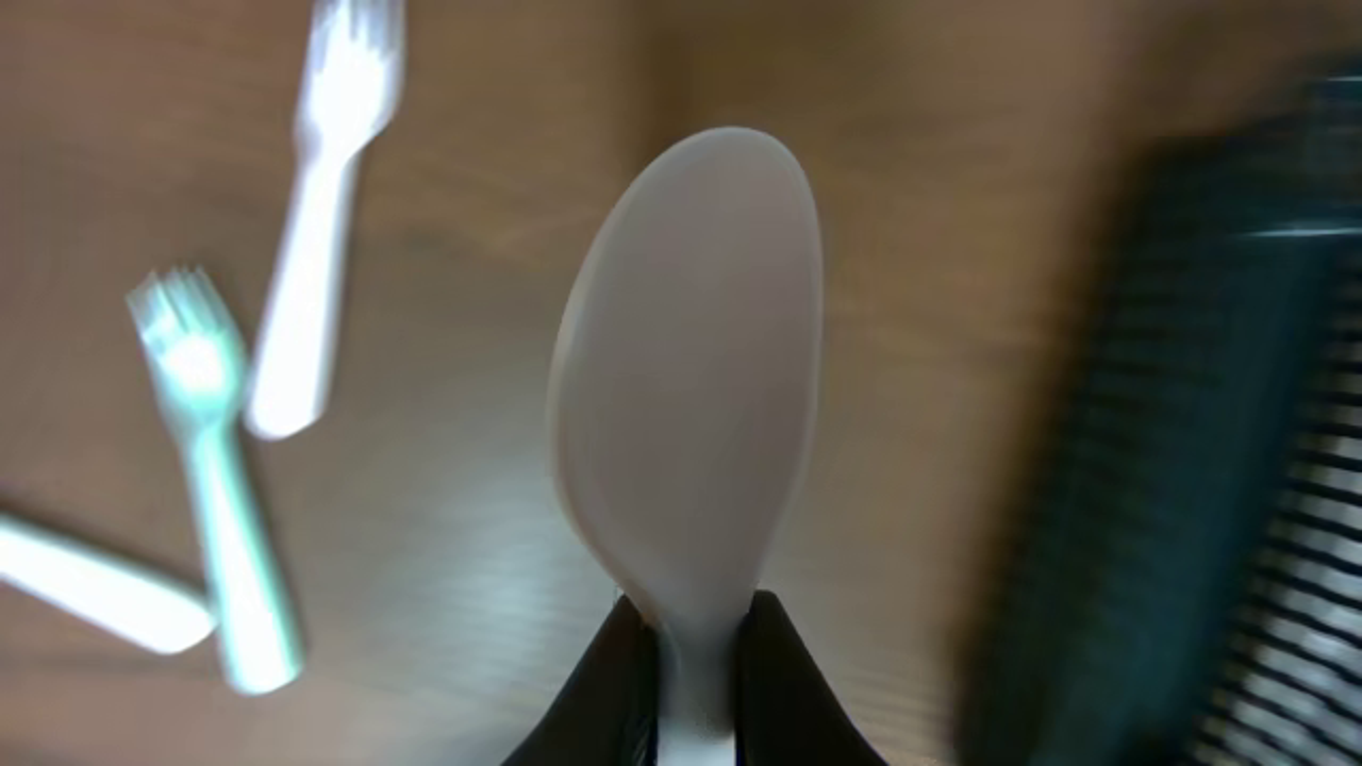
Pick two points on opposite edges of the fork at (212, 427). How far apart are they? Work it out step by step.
Real size ≈ 16.7 cm
Edge pixels: (172, 272), (280, 686)
Size in pixels = √((280 - 172)² + (686 - 272)²) = 428 px
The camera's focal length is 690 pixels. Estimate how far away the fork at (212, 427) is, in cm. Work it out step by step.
Distance = focal length · real size / size in pixels = 690 · 16.7 / 428 = 26.9 cm
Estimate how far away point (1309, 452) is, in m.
0.27
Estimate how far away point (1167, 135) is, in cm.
28.4
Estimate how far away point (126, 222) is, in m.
0.26
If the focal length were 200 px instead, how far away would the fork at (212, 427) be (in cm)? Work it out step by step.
Distance = focal length · real size / size in pixels = 200 · 16.7 / 428 = 7.8 cm
